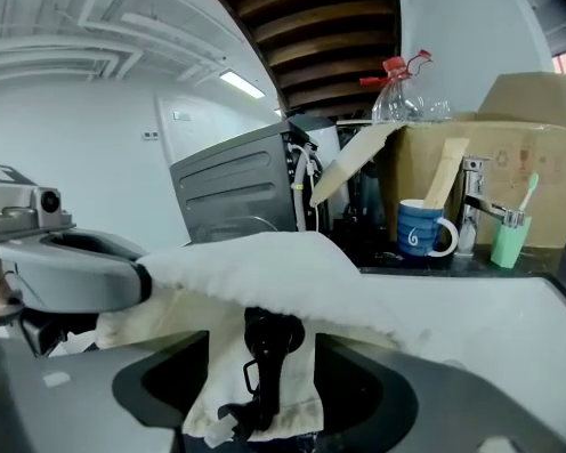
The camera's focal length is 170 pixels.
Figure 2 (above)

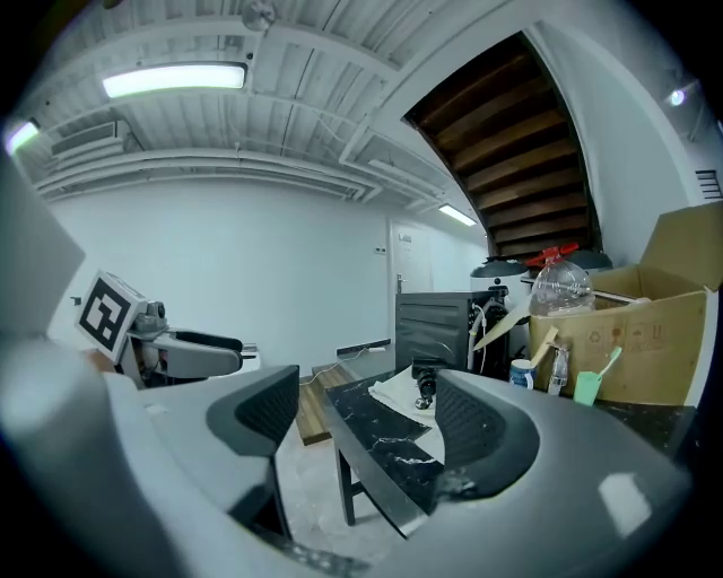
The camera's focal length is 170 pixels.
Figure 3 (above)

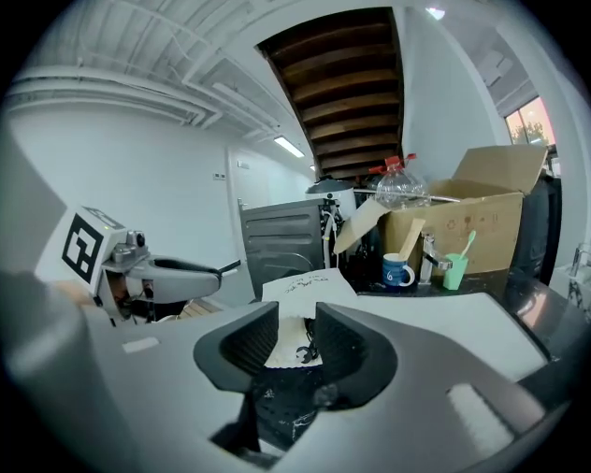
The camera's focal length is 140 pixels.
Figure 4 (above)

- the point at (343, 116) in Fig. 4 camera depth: 1316 mm.
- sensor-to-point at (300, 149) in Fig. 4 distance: 3274 mm.
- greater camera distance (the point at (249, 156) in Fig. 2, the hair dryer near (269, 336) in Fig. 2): The point at (249, 156) in Fig. 2.
